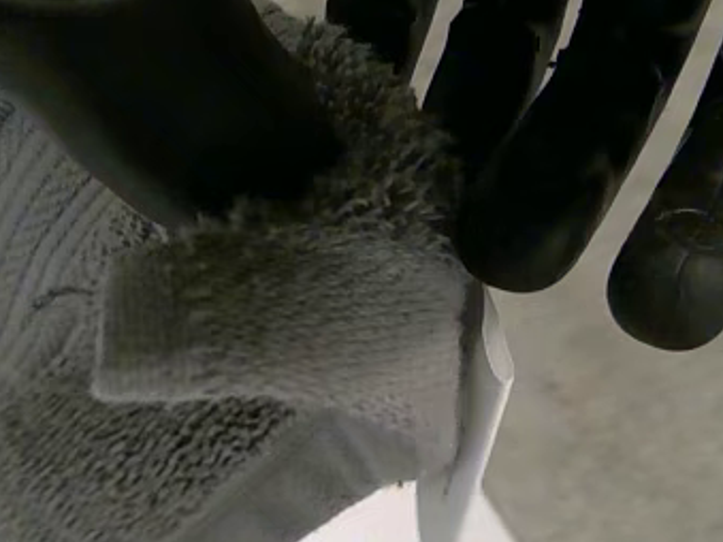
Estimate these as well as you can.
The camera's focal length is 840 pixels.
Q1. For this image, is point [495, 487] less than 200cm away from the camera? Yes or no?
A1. yes

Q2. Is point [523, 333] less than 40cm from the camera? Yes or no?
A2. no

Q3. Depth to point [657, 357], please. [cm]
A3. 66.5cm

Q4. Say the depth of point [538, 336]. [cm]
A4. 70.5cm

